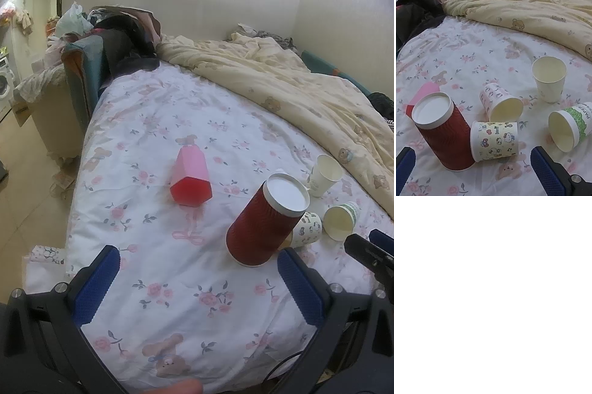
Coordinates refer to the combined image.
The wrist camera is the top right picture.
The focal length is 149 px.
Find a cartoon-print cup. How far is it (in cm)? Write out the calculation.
Location: (494, 141)
Opposite edges: (470, 141), (518, 139)
Apparent size = √((518 − 470)² + (141 − 139)²) = 48 px
Real size ≈ 7.2 cm
Depth = focal length × real size / apparent size = 149 × 7.2 / 48 = 22.3 cm
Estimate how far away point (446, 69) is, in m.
0.464
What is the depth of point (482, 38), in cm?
53.7
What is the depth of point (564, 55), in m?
0.348
